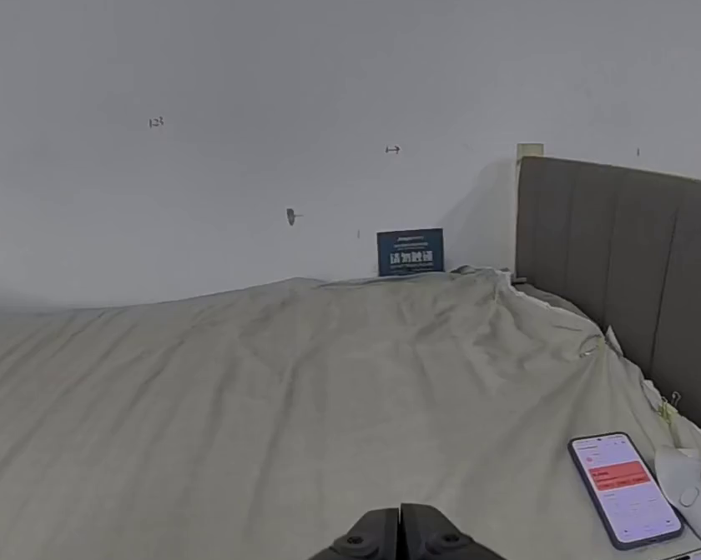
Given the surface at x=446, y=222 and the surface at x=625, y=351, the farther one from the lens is the surface at x=446, y=222.
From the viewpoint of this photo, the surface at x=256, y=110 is 115 centimetres away.
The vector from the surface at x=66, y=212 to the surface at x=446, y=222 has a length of 107 centimetres.
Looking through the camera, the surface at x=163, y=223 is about 122 centimetres away.
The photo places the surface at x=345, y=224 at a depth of 124 centimetres.
